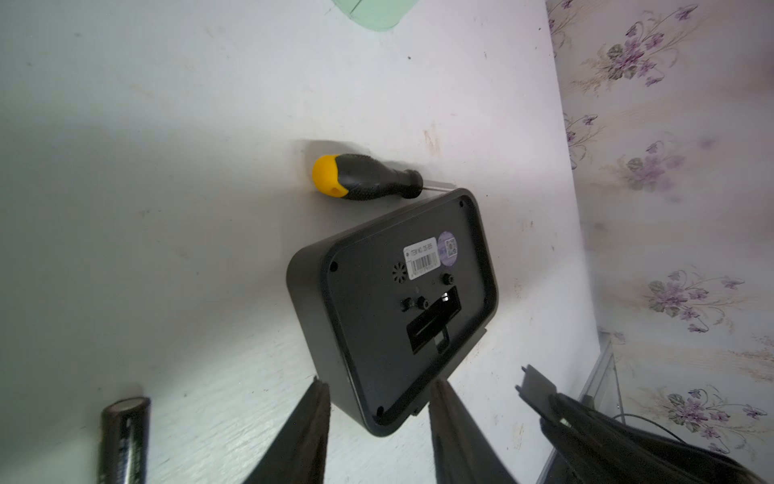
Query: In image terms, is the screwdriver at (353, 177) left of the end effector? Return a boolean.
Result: true
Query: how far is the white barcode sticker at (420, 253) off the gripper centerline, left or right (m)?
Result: About 0.024 metres to the right, I think.
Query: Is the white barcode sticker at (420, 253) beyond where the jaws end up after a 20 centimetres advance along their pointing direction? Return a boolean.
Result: false
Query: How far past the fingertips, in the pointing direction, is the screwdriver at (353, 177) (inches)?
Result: About 3.7 inches along the axis.
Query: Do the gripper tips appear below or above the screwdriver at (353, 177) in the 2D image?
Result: In the 2D image, the gripper tips are below the screwdriver at (353, 177).
